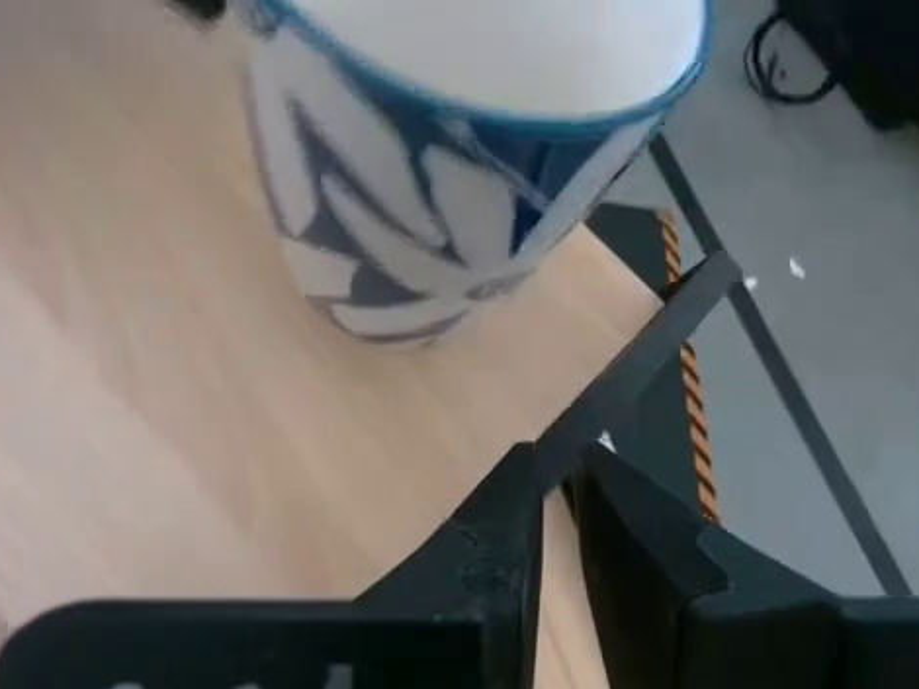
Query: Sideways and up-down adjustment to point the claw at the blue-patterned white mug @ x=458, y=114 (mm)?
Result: left by 17 millimeters and up by 56 millimeters
